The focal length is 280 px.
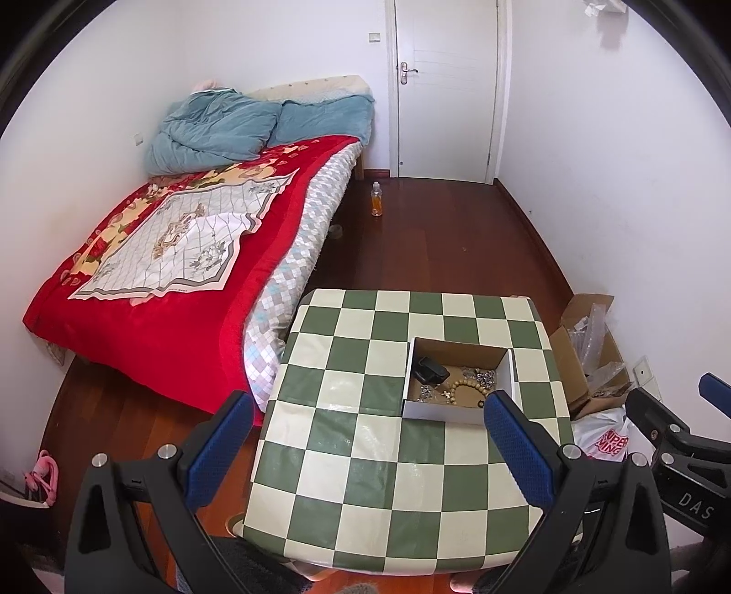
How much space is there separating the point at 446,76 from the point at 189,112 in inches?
77.95

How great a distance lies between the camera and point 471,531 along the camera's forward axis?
0.309m

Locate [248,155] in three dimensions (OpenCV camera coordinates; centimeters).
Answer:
(-78.2, -101.7, 151.7)

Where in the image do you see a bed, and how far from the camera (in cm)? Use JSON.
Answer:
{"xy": [183, 256], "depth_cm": 74.4}

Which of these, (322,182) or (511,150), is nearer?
(322,182)

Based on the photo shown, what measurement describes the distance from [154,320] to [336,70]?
2.175 metres

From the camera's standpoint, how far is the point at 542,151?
130.1cm

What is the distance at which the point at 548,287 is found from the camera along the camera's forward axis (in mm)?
1317

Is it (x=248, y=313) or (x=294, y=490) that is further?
(x=248, y=313)

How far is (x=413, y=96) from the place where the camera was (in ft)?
5.669

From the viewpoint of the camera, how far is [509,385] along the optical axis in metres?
0.417

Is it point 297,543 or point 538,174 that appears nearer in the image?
point 297,543

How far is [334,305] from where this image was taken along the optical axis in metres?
0.641

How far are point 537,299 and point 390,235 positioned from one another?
3.041 feet

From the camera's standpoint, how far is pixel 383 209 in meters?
1.871

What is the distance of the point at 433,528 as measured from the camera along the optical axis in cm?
32.0

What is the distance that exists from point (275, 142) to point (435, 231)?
1314mm

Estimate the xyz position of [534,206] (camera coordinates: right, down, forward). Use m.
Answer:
(1.114, -0.690, 1.533)
